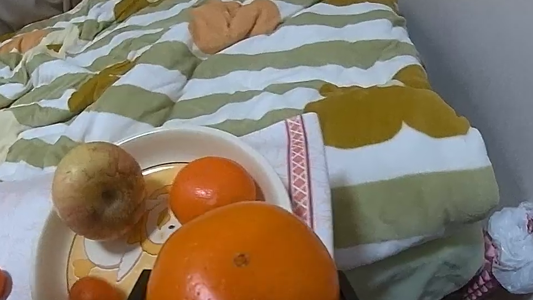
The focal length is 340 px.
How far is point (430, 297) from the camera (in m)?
0.510
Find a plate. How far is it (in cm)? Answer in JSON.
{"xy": [69, 256], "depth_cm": 25.3}
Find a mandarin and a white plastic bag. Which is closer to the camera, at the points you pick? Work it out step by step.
Mandarin: at (207, 184), depth ~ 21.7 cm
White plastic bag: at (523, 231), depth ~ 42.9 cm
Compare the depths: 21.7 < 42.9
Answer: mandarin
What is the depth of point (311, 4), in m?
0.749
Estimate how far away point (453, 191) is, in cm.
34.4
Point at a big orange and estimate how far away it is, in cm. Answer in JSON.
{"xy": [244, 281], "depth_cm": 8.2}
